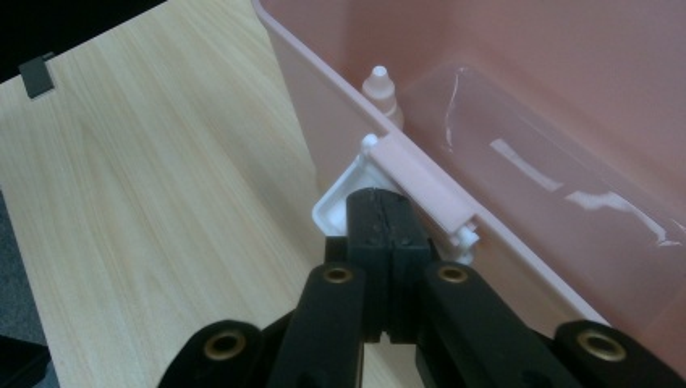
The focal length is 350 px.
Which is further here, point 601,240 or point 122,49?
point 122,49

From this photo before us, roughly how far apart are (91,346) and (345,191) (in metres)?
0.202

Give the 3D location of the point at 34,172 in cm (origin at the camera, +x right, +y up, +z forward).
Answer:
(-23.0, 1.6, 26.1)

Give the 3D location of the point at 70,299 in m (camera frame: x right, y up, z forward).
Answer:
(-0.169, -0.066, 0.216)

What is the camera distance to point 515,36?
22.7 centimetres

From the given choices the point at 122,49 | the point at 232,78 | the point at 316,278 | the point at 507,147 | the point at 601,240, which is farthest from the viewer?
the point at 122,49

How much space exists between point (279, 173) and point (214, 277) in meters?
0.078

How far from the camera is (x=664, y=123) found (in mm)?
180

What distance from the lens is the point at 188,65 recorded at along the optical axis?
0.957 feet

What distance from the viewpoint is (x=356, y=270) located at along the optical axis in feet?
0.230

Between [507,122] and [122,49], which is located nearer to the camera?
[507,122]

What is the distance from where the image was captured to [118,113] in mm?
277

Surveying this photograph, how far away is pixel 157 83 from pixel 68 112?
0.075 metres

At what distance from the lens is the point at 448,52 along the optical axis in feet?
0.838

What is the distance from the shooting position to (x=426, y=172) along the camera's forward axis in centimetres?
7.7

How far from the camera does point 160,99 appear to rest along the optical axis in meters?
0.279

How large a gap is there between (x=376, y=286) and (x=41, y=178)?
294 millimetres

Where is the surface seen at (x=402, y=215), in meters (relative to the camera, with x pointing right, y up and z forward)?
(0.014, -0.005, 0.084)

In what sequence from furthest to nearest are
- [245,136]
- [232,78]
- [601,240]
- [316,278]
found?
[232,78] → [245,136] → [601,240] → [316,278]

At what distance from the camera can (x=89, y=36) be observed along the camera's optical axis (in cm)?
34.9

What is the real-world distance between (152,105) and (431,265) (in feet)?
0.912

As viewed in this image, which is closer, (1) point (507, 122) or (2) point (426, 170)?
(2) point (426, 170)

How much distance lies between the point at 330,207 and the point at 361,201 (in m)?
0.011
